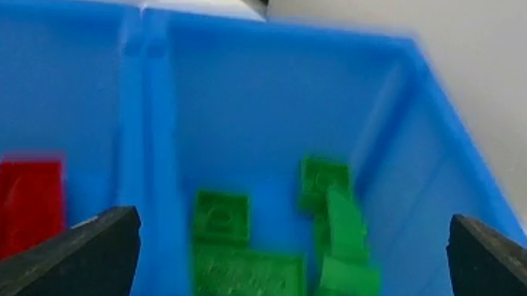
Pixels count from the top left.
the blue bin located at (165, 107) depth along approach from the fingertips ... 8 cm
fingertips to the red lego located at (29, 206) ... 18 cm
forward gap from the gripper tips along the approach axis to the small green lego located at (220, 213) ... 9 cm
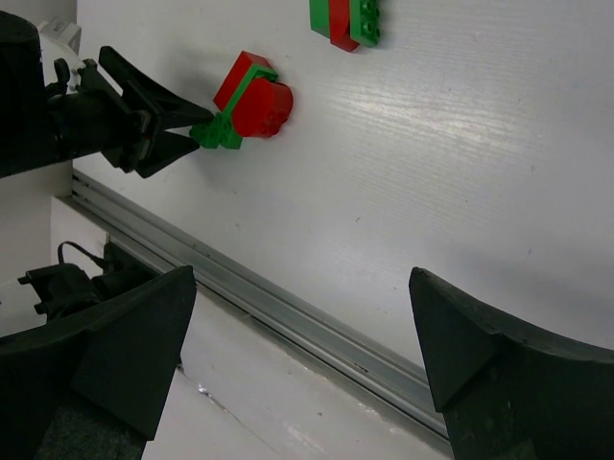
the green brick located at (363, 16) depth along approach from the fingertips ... 24 cm
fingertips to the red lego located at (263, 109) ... 26 cm
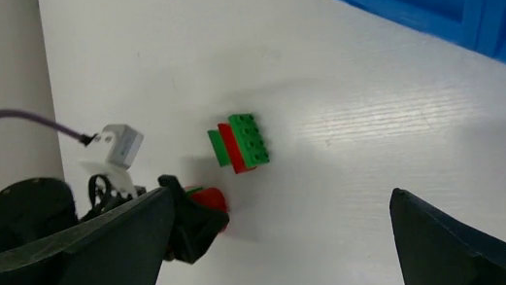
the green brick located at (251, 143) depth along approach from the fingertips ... 20 cm
